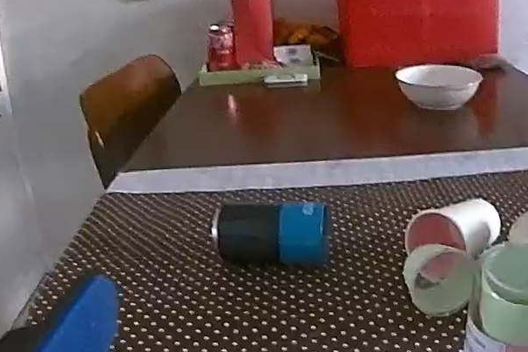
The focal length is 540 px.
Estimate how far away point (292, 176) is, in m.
0.785
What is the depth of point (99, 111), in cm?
101.2
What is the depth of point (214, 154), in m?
0.877
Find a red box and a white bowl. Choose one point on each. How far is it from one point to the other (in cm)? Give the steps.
Red box: pixel (428, 14), depth ≈ 137.1 cm
White bowl: pixel (414, 81), depth ≈ 113.5 cm
Difference in the image plane ≈ 20.8 cm
Depth difference = 137.1 − 113.5 = 23.6 cm
Straight-line distance = √(difference in the image plane² + depth difference²) = √(20.8² + 23.6²) = 31.5 cm
